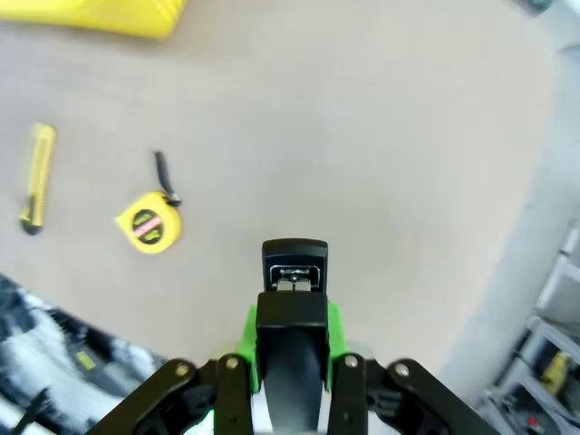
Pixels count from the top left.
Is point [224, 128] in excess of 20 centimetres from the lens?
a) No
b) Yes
b)

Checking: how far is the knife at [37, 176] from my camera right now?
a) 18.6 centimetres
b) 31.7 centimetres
b)

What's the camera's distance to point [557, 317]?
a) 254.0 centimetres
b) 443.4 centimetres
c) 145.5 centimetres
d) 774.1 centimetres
c)

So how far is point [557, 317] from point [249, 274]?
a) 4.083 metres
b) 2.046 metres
b)

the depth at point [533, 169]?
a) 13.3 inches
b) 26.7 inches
a)

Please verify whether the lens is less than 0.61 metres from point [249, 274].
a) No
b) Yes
b)

